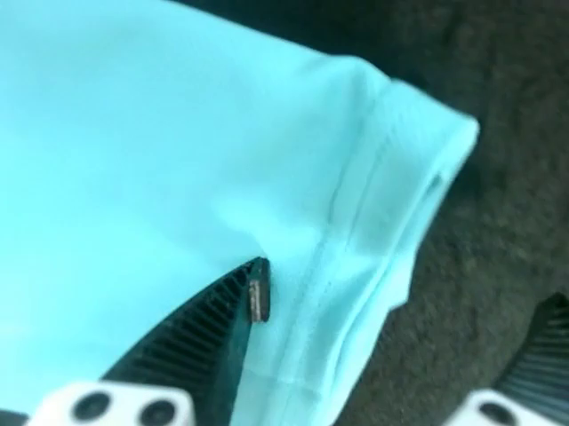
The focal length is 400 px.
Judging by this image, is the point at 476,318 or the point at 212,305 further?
the point at 476,318

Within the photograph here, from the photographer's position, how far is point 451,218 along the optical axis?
0.133 meters

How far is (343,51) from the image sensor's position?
0.125m

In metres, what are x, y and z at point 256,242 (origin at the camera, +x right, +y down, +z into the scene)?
(-0.014, 0.010, 0.135)

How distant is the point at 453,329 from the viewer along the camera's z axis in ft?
0.491

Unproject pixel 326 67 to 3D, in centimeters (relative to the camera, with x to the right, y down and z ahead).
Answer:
(0.9, -4.5, 12.3)

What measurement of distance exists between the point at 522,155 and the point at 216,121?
0.097 m

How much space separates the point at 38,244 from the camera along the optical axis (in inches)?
5.32

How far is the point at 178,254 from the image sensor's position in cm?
13.8

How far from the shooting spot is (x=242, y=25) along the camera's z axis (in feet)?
0.409

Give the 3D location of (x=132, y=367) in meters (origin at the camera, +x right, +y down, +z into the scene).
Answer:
(-0.034, 0.032, 0.084)

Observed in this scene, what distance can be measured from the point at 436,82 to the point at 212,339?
9.8 centimetres

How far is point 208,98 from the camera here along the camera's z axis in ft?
0.421

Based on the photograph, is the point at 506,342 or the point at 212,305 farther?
the point at 506,342

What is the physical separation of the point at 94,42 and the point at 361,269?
10.9 cm

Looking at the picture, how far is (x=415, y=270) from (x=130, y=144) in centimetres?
10.5

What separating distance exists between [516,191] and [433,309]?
5.0cm

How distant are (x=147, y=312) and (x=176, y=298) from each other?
0.012 m

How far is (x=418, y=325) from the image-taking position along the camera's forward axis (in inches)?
5.91

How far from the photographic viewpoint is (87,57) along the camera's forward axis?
4.90 inches
